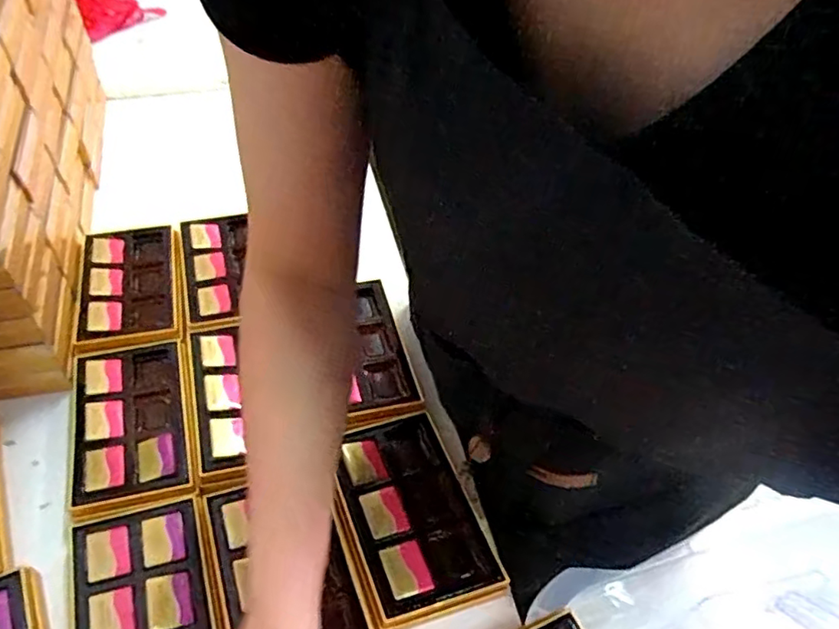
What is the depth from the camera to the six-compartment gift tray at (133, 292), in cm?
63.2
